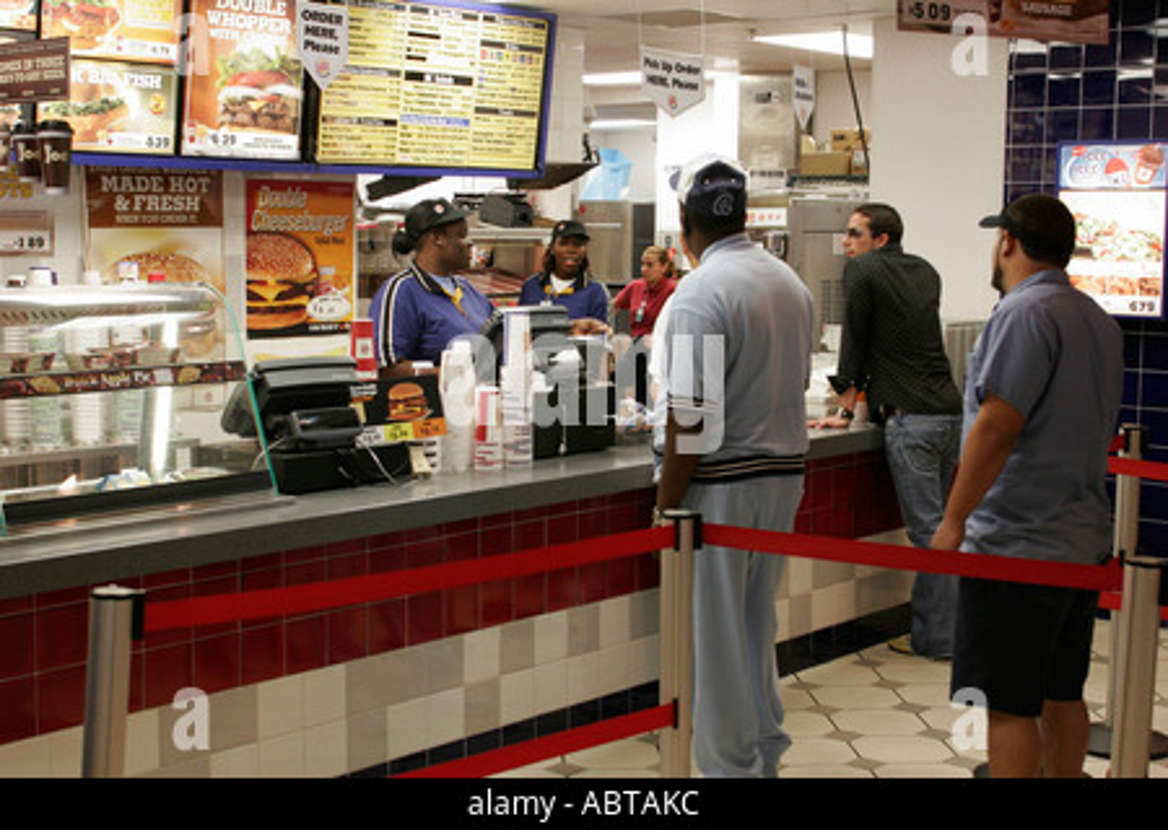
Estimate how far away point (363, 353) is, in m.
4.754
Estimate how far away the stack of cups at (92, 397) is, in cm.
395.4
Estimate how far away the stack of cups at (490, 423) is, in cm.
484.4
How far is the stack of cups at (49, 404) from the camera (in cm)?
385.8
